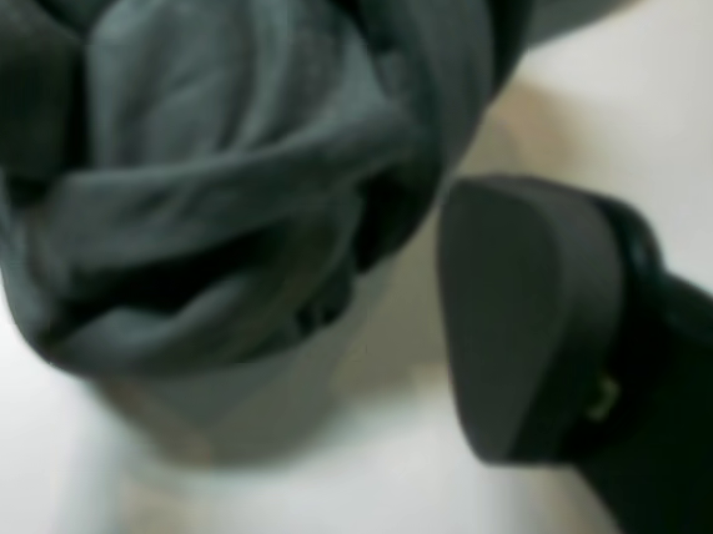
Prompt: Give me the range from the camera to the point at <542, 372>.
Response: 7.6 centimetres

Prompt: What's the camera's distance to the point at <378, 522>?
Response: 15.3 centimetres

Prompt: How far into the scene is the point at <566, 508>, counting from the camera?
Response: 16.3 centimetres

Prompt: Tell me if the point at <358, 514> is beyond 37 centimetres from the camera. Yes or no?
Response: no

